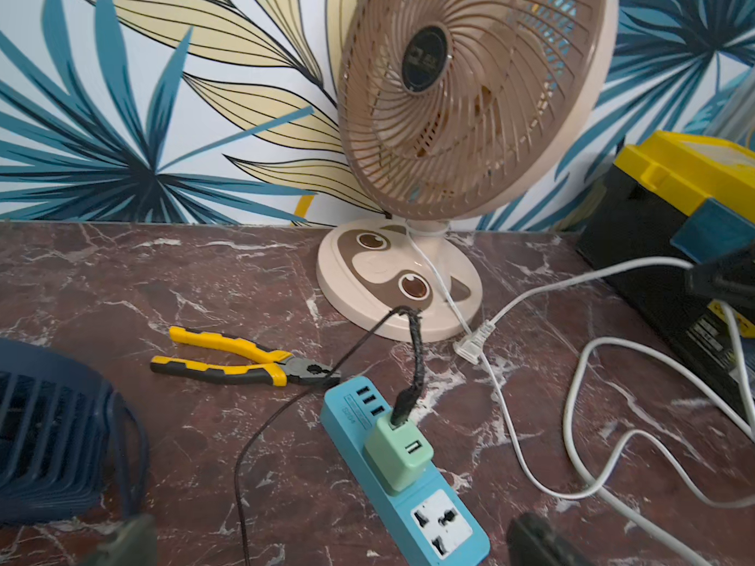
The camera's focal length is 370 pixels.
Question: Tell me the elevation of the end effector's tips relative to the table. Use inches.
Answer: 7.8 inches.

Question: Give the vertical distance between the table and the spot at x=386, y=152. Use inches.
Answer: 6.3 inches.

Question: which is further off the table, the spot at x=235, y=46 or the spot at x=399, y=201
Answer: The spot at x=235, y=46.

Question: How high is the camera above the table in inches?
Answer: 11.8 inches.

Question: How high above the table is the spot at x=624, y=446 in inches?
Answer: 0.0 inches.

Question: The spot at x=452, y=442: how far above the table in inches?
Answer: 0.0 inches.

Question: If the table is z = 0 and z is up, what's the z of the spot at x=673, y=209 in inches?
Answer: 5.1 inches.

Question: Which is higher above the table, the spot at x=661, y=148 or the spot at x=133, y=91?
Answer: The spot at x=661, y=148.

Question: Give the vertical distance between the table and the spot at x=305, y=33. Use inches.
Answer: 8.5 inches.

